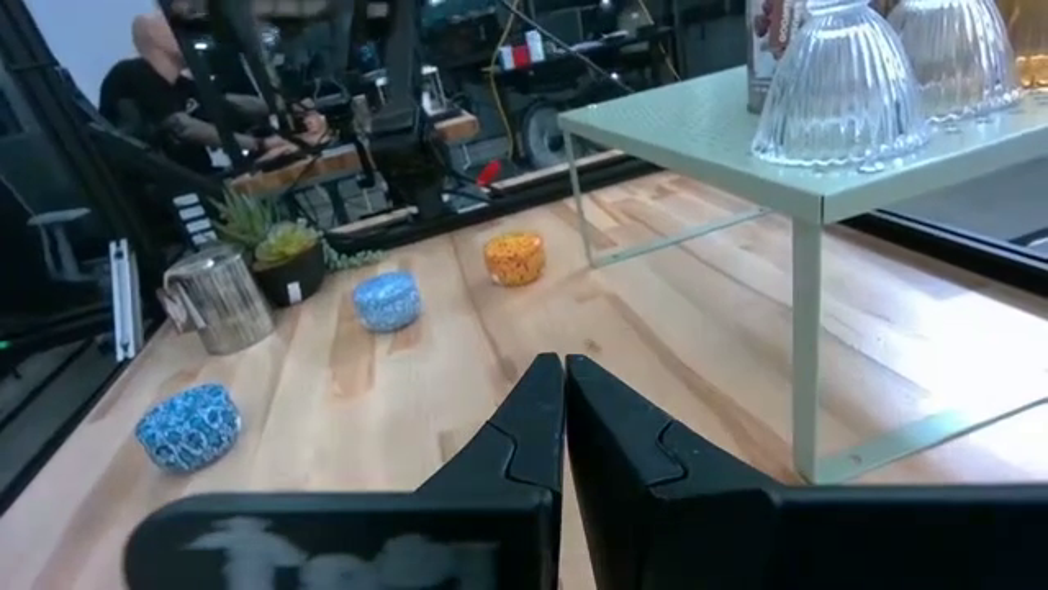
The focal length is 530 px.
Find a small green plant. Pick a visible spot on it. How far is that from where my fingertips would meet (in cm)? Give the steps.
Where the fingertips would meet: pixel (573, 383), depth ≈ 10.9 cm
Small green plant: pixel (292, 238), depth ≈ 61.4 cm
Ahead = object depth - fingertip depth = 61.4 - 10.9 = 50.5 cm
Right of the fingertips ≈ -27.6 cm
Down from the fingertips ≈ -8.2 cm
Total distance = √(ahead² + right² + down²) = √(50.5² + (-27.6)² + (-8.2)²) = 58.1 cm
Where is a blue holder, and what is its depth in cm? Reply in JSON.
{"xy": [187, 431], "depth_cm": 36.2}
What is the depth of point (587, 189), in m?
0.758
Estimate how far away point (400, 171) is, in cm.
71.4
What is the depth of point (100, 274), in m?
0.674
